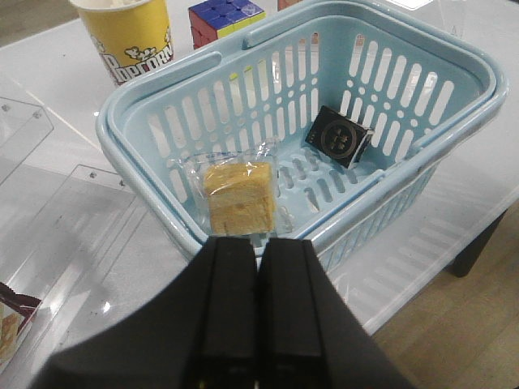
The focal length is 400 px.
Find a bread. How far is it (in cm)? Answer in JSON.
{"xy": [237, 188], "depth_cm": 41.2}
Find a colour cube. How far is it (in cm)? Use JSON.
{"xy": [215, 18], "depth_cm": 60.5}
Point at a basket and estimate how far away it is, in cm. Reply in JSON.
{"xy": [359, 58], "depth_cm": 45.7}
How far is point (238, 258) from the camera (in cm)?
10.5
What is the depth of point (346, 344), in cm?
7.3
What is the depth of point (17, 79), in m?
0.697
